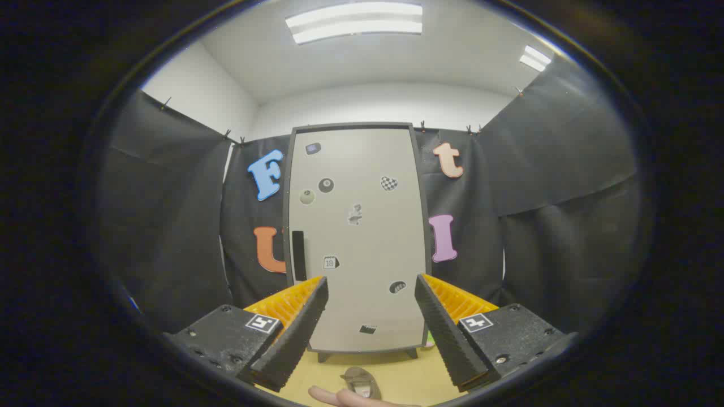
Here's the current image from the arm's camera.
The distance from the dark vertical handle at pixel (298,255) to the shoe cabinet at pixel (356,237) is 0.161 m.
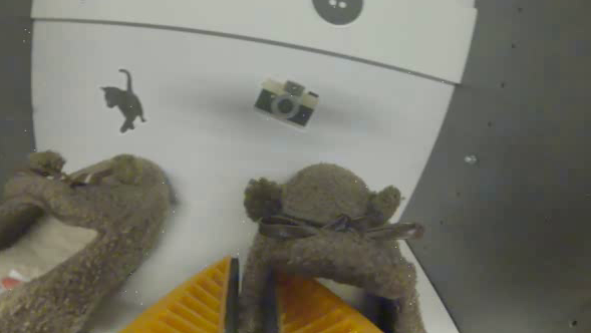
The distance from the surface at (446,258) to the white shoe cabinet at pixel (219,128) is 0.208 m.
